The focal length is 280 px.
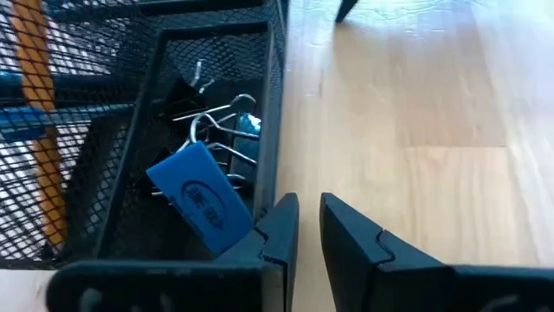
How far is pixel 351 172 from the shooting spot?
0.130m

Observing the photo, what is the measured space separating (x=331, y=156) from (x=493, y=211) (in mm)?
71

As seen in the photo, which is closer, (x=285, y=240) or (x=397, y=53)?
(x=285, y=240)

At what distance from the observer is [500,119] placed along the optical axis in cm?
13.1

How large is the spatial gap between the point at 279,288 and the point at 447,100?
13.2 cm

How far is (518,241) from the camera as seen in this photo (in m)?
0.109

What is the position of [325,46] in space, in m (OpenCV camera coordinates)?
(0.027, -0.066, 0.165)

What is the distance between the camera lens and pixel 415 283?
0.044m

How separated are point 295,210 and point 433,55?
0.124 meters

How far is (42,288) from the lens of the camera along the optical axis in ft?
0.432

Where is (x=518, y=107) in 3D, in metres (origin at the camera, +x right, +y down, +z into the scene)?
(0.114, -0.024, 0.132)

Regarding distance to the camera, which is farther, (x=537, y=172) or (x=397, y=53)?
(x=397, y=53)

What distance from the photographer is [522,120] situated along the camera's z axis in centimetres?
12.9

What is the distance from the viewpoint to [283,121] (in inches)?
5.82

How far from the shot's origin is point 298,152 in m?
0.139

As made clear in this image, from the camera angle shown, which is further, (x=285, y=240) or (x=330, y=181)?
(x=330, y=181)

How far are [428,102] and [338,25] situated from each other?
7.3 cm
